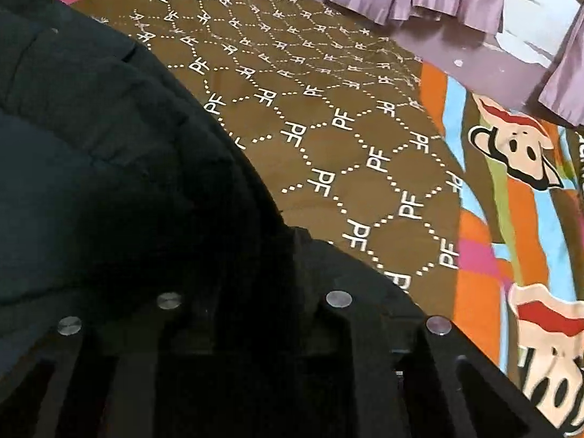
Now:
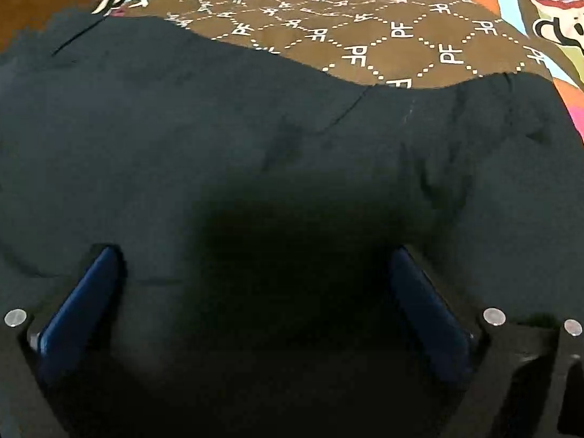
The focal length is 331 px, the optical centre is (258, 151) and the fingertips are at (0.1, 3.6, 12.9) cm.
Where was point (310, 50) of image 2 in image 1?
[254, 113]
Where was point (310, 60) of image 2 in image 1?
[251, 125]
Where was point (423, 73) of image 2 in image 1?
[347, 171]
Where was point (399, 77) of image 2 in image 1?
[324, 168]
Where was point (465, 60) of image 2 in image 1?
[389, 170]
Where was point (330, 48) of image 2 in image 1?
[273, 117]
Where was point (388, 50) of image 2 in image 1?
[324, 137]
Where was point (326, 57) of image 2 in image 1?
[266, 126]
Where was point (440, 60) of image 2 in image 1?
[367, 163]
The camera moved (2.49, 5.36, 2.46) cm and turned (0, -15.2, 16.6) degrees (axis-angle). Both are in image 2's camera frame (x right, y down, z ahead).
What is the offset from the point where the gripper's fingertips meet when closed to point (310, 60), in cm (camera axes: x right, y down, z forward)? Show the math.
Match in image 1: (251, 125)
Lens distortion: small
Corrected for the turn = (251, 125) rotated by (0, 15.2, -16.6) degrees = (332, 115)
Parallax in y = 115 - 60 = 55 px
Pixels from centre = 115 - 151 = -36 px
Depth = (focal length * move down - pixels from centre * move ahead) / parallax = (331 * 5.36 - (-36) * 2.46) / 55 = (1774.16 - (-88.56)) / 55 = 1862.72 / 55 = 33.9 cm
Right of the camera: about 5.6 cm
Down from the camera: about -9.6 cm
Offset = (right, down, depth) - fingertips = (5.6, -9.6, 33.9) - (0.1, 3.6, 12.9) = (5.5, -13.2, 21.0) cm
Between the fingers? no
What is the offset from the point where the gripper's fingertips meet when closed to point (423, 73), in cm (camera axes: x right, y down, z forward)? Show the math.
Match in image 1: (347, 171)
Lens distortion: too large to triangulate
Depth: about 27.3 cm
Right of the camera: about 15.3 cm
Down from the camera: about -7.3 cm
Offset = (right, down, depth) - fingertips = (15.3, -7.3, 27.3) - (0.1, 3.6, 12.9) = (15.2, -10.9, 14.4) cm
Between the fingers? no
